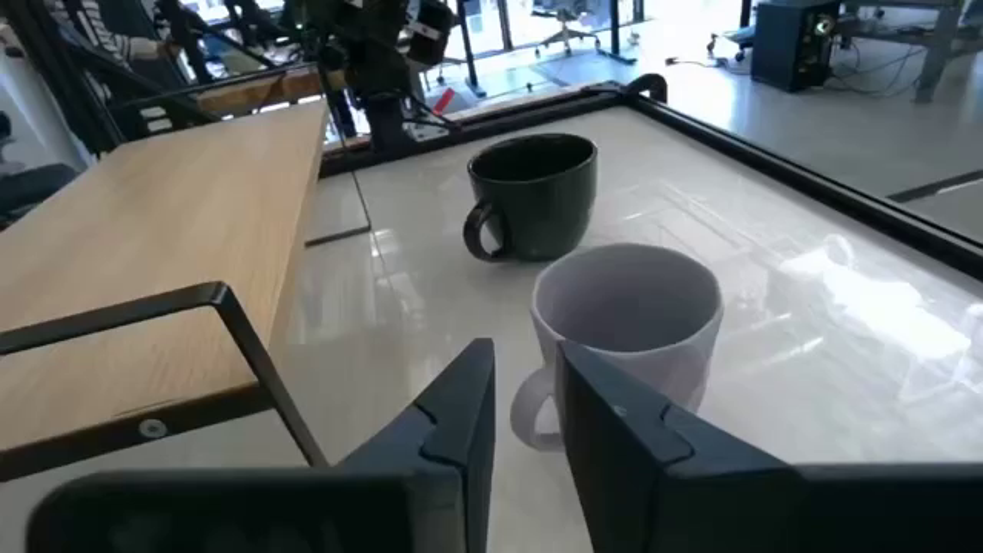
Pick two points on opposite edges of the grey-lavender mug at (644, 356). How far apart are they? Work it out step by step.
Physical size ≈ 7.9 cm
Edge pixels: (536, 336), (708, 369)
Size in pixels = √((708 − 536)² + (369 − 336)²) = 175 px
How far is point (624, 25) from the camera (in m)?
4.407
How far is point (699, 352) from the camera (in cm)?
21.6
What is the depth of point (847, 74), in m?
3.180
